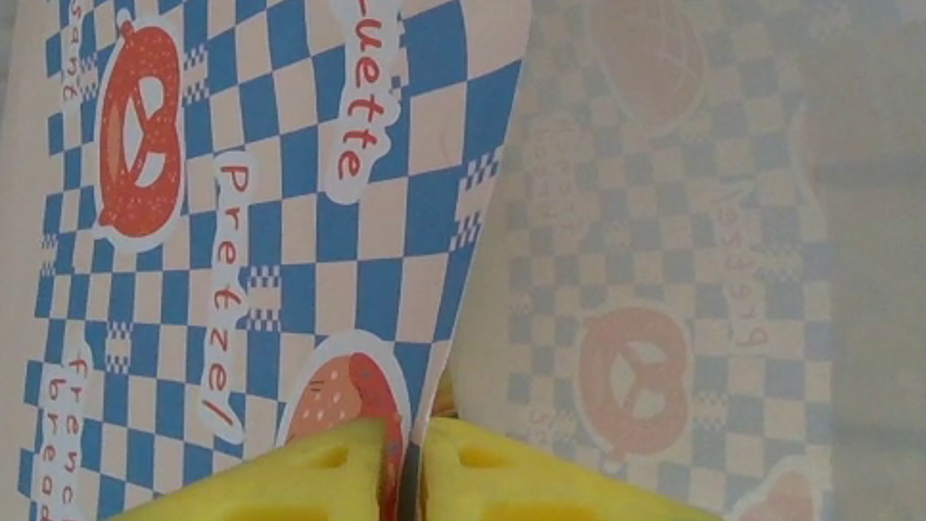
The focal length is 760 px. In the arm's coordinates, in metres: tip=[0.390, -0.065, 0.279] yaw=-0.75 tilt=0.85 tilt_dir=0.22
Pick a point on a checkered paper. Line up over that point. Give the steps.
Checkered paper: pixel (374, 267)
Where the gripper would land: (255, 426)
Offset right in the picture ≈ 0.002 m
Offset up in the picture ≈ 0.025 m
Picture right, in the arm's axes = (cos(yaw), sin(yaw)) = (cos(-0.75), sin(-0.75)) = (0.732, -0.682)
Picture up, in the arm's axes = (-sin(yaw), cos(yaw)) = (0.682, 0.732)
Move = offset right · picture right + offset up · picture up = 0.002 · (0.732, -0.682) + 0.025 · (0.682, 0.732) = (0.019, 0.017) m
Target = tip + move = (0.390, -0.065) + (0.019, 0.017) = (0.409, -0.048) m
Length of the move = √(0.019² + 0.017²) = 0.025 m
Lined up already (within 0.02 m)? 0.025 ≥ 0.02, so no
